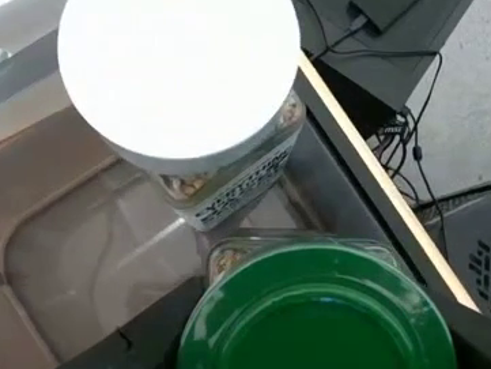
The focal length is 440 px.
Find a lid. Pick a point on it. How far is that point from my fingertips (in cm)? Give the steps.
Where the fingertips would meet: pixel (295, 292), depth ≈ 10.9 cm
Lid: pixel (178, 51), depth ≈ 7.9 cm
Ahead = object depth - fingertip depth = 7.9 - 10.9 = -3.0 cm
Right of the fingertips ≈ -2.4 cm
Down from the fingertips ≈ -4.8 cm
Straight-line distance = sqrt(ahead^2 + right^2 + down^2) = sqrt((-3.0)^2 + (-2.4)^2 + (-4.8)^2) = 6.1 cm
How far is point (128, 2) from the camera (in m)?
0.08
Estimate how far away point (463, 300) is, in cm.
17.7
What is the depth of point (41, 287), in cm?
20.5
